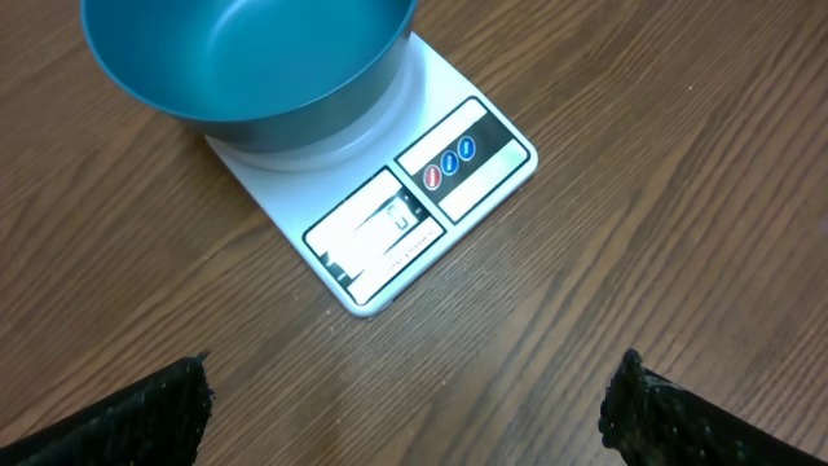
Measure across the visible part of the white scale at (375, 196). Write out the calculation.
Actual span ~ 15.1 cm
Edges: (284, 233), (467, 81)
Apparent span = sqrt((467 - 284)**2 + (233 - 81)**2) = 238 px
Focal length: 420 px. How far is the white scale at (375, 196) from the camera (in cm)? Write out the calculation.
Distance = focal length * actual span / apparent span = 420 * 15.1 / 238 = 26.6 cm
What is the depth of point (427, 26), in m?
0.313
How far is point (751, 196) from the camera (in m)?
0.266
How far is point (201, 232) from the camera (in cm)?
27.3
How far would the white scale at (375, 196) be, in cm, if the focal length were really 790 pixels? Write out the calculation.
Distance = focal length * actual span / apparent span = 790 * 15.1 / 238 = 50.1 cm
